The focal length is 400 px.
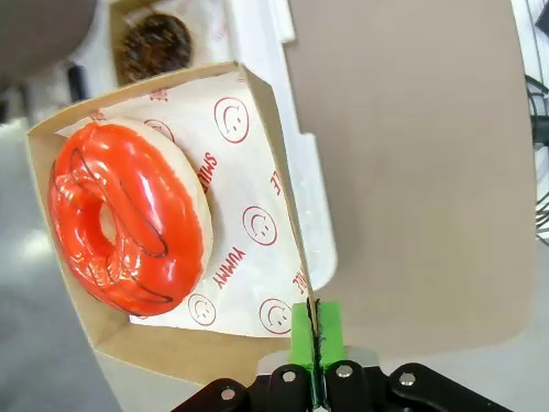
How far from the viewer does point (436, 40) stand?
1.229 feet

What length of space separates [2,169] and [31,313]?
2.666 ft

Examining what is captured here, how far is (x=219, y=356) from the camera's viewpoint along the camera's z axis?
18.6 centimetres

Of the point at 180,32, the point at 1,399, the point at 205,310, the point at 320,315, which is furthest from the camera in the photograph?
the point at 1,399

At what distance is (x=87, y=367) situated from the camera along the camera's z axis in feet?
6.160

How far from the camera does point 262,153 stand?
151mm

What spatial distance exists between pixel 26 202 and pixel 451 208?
185.1cm

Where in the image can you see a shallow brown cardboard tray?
(145, 343)

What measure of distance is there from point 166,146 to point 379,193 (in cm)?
32.2

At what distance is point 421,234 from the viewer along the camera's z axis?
1.428 ft

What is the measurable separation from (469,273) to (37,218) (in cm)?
182.6

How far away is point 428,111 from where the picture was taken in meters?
0.398

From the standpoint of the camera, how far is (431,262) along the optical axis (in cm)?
44.2

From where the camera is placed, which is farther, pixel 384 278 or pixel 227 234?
pixel 384 278

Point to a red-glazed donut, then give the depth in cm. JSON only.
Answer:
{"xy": [127, 218], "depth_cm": 14.7}

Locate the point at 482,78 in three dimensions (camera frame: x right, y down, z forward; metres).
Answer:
(0.223, -0.138, 0.374)

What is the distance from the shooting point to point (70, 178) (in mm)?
159

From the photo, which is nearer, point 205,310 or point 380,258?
point 205,310

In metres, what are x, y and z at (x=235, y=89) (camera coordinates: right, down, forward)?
(-0.014, -0.044, 0.145)
